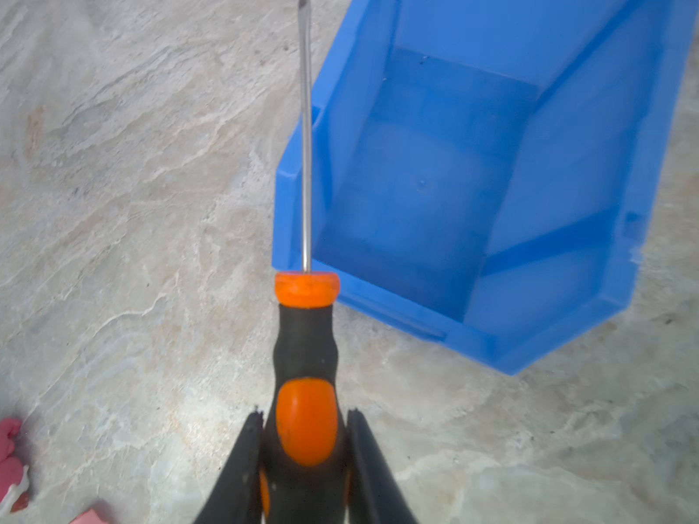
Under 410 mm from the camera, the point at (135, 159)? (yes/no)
Yes
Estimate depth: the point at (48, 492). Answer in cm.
About 19.8 cm.
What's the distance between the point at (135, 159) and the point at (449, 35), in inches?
roughly 11.6 in
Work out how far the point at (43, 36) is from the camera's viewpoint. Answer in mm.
Roughly 280 mm from the viewpoint.
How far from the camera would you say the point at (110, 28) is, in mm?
That's 284 mm.
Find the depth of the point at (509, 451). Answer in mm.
Its depth is about 221 mm.
